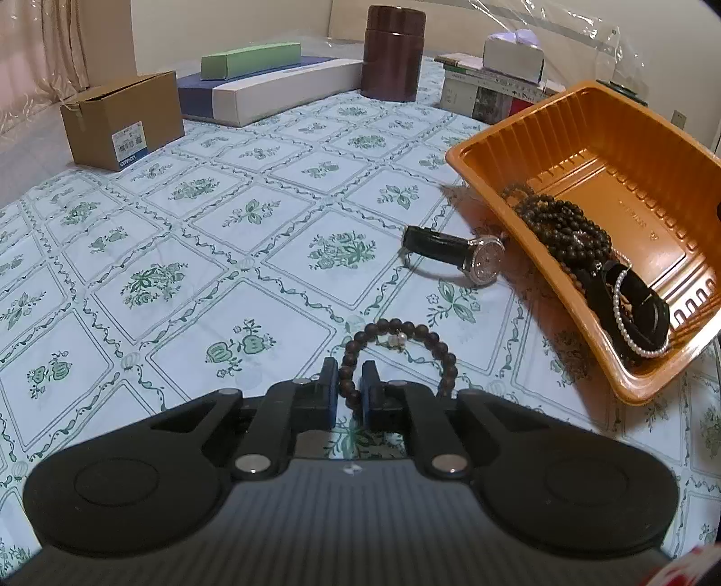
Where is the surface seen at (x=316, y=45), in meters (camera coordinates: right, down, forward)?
(-0.166, -1.119, 1.270)

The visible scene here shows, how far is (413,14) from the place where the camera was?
1.455 feet

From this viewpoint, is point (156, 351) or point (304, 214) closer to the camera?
point (156, 351)

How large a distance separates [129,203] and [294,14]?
168.8cm

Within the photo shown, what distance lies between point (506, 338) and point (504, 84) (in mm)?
464

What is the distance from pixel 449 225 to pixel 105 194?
1.149ft

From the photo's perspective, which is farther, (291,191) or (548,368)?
(291,191)

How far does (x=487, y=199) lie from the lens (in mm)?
235

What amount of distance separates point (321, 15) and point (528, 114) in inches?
73.01

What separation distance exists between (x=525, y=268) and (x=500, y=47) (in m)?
0.402

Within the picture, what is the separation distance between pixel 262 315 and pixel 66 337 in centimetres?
13.7

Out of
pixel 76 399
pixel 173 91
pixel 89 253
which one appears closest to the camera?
pixel 76 399

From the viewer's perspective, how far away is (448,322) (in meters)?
0.192

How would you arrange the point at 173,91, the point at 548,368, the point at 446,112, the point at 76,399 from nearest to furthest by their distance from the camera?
the point at 76,399 < the point at 548,368 < the point at 173,91 < the point at 446,112

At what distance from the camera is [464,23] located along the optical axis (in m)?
1.201

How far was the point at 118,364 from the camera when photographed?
0.151 meters

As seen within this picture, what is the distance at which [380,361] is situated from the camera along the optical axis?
0.171 meters

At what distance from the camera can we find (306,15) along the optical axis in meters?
1.372

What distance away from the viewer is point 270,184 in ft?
0.968

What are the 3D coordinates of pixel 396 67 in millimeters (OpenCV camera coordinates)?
(80, -391, 507)

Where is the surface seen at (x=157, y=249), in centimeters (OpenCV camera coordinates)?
(-14.6, -2.7, 22.2)

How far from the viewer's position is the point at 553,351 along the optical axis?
17.8 centimetres

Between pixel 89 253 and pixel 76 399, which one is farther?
pixel 89 253
